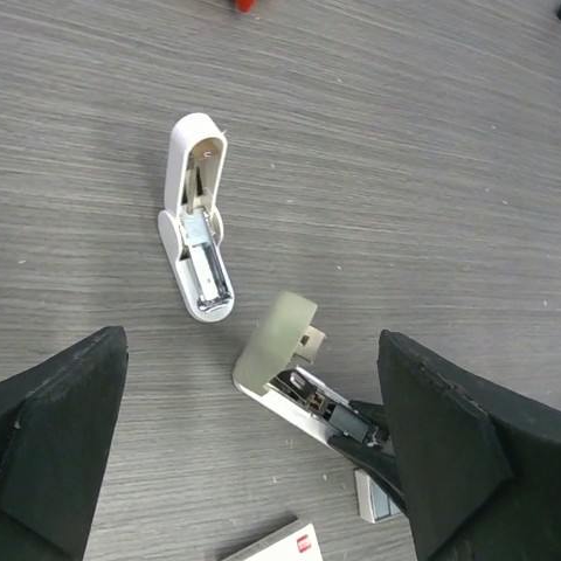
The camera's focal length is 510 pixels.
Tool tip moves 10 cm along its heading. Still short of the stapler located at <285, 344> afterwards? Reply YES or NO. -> NO
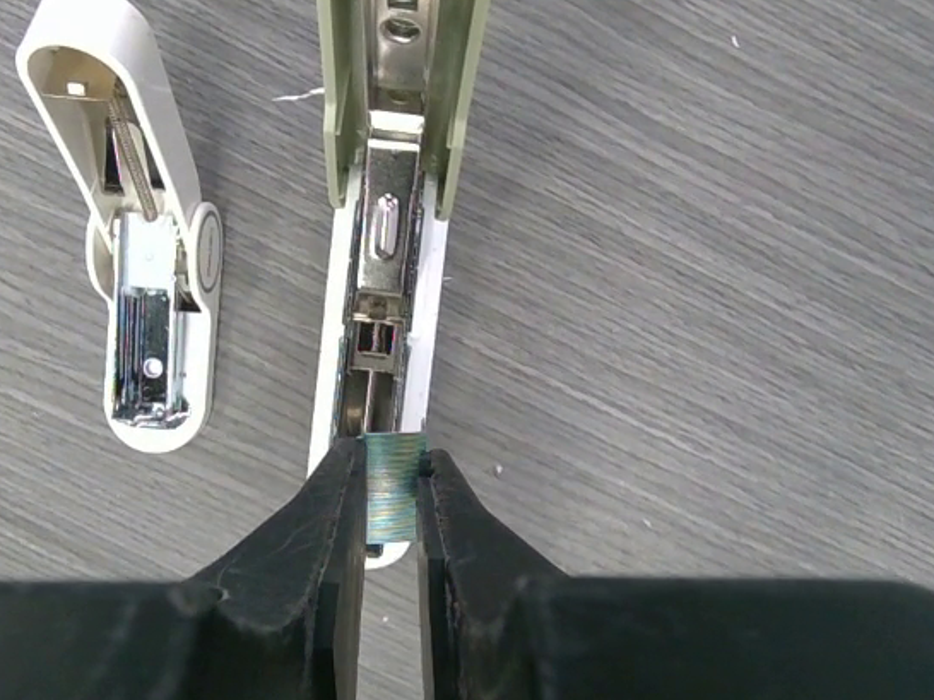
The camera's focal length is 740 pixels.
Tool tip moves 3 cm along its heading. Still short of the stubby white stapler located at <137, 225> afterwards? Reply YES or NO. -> YES
